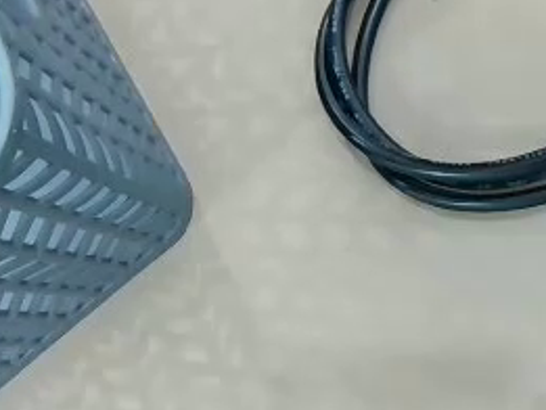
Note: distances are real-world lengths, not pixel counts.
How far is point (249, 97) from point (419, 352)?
0.386ft

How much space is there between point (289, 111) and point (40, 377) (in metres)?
0.15

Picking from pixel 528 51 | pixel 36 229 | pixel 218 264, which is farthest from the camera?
pixel 218 264

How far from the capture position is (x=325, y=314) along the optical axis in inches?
10.72

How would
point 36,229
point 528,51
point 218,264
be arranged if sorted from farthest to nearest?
point 218,264, point 528,51, point 36,229

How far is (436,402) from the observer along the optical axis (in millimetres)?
254

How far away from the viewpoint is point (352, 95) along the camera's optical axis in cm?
26.5

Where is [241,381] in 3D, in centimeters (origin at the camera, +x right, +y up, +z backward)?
(-1.3, -6.6, -27.9)

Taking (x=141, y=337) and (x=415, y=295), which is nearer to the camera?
(x=415, y=295)

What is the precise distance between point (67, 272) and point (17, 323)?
0.03m

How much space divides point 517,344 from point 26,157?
170mm

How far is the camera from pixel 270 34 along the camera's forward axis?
0.976ft

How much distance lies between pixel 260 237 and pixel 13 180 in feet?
0.39

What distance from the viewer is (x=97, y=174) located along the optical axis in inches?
8.77

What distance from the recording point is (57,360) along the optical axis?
0.31 metres

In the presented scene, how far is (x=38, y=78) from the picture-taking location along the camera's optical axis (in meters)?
0.20

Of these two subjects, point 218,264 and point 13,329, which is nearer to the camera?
point 13,329

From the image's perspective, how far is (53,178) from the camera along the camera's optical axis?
0.20 metres

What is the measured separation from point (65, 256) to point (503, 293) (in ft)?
0.49

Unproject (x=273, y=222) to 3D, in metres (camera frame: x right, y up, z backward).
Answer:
(0.000, -0.007, -0.284)

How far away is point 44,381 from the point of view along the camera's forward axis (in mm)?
308

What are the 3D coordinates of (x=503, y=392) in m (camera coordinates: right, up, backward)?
(0.078, -0.065, -0.247)
